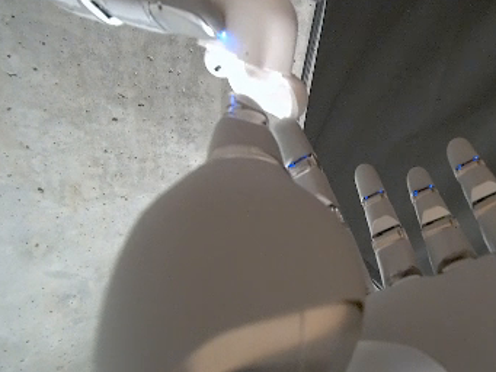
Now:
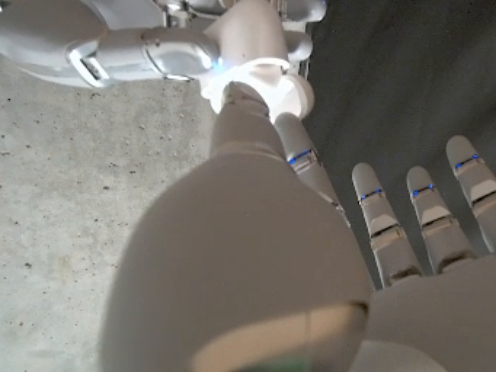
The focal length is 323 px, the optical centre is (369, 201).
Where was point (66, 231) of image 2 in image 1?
[76, 160]
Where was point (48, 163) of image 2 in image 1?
[56, 88]
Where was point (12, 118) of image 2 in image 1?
[17, 37]
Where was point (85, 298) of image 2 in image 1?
[96, 226]
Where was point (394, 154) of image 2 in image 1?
[409, 110]
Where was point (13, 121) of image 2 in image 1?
[19, 40]
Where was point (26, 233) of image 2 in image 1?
[37, 158]
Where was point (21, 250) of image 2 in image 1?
[33, 175]
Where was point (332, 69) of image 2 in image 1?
[351, 11]
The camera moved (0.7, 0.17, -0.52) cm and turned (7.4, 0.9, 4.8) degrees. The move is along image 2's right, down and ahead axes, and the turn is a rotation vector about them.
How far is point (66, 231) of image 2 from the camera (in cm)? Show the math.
Match in image 1: (76, 160)
Lens distortion: small
Without the rotation = (76, 160) rotated by (-7.4, -0.9, -4.8) degrees = (67, 227)
Parallax in y = 227 - 231 = -4 px, too small to triangulate
Estimated depth ≈ 65.9 cm
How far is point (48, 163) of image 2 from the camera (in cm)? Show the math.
Match in image 1: (56, 88)
Lens distortion: small, but non-square pixels can throw off triangulation
Estimated depth ≈ 59.6 cm
